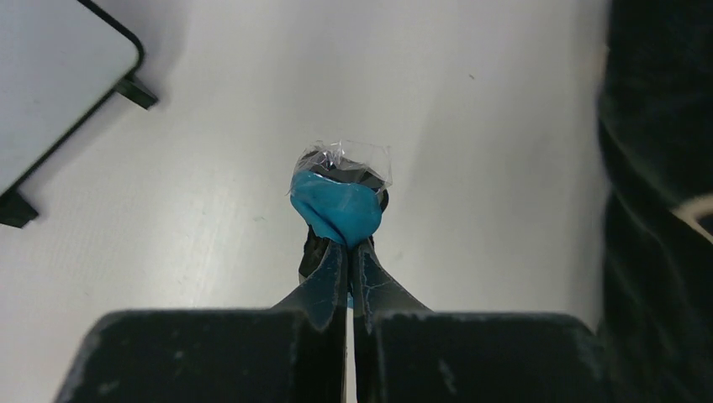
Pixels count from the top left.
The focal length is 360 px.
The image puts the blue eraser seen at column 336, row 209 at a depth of 0.130 m.
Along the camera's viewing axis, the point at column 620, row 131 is 0.292 m out.
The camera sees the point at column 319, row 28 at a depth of 0.334 m.
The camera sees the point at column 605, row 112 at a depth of 0.310 m.
